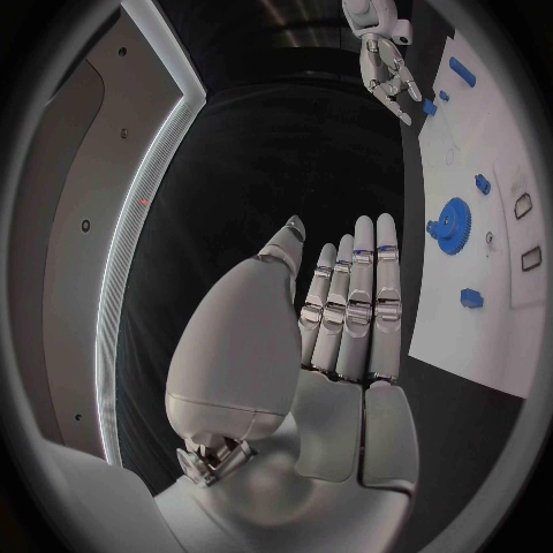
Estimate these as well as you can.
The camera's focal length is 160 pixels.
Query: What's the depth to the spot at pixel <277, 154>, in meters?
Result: 0.691 m
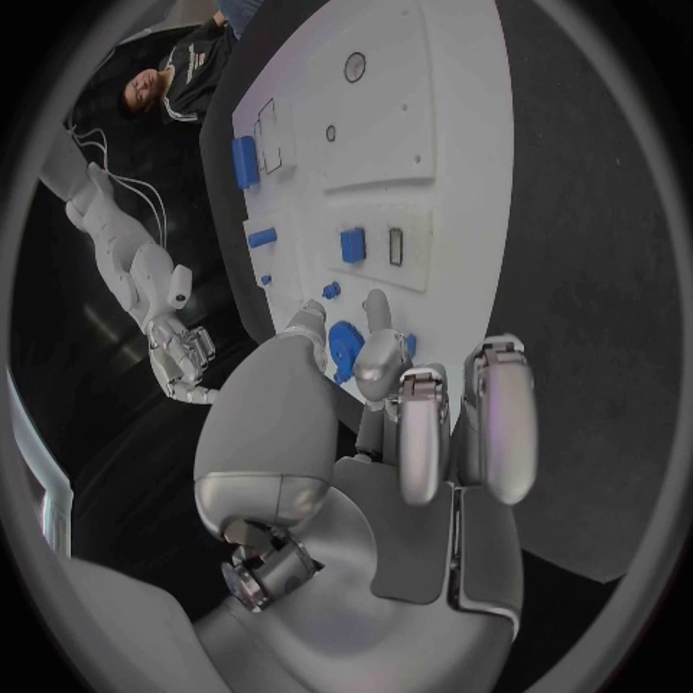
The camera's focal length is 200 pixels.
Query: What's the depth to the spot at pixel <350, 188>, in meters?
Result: 0.153 m
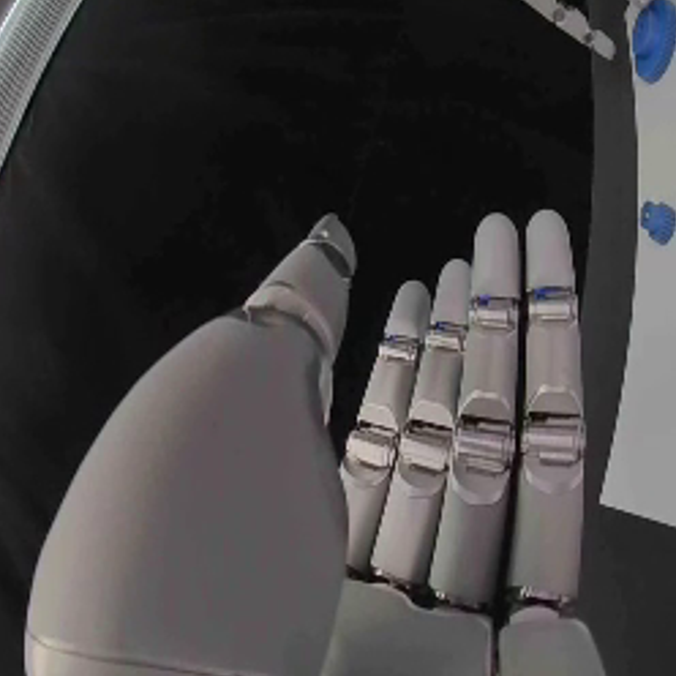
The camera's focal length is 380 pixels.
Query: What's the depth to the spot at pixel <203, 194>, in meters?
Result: 0.679 m
